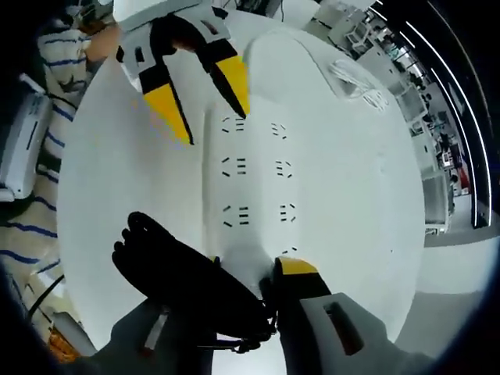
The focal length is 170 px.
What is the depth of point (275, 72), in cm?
25.3
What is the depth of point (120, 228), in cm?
13.3
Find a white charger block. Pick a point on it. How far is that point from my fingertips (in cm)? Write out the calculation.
Where the fingertips would meet: at (263, 254), depth ≈ 12.8 cm
White charger block: at (251, 210), depth ≈ 15.4 cm
Ahead = object depth - fingertip depth = 15.4 - 12.8 = 2.6 cm
Right of the fingertips ≈ -0.9 cm
Down from the fingertips ≈ -3.3 cm
Straight-line distance = √(ahead² + right² + down²) = √(2.6² + (-0.9)² + (-3.3)²) = 4.3 cm
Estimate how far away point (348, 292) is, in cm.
21.8
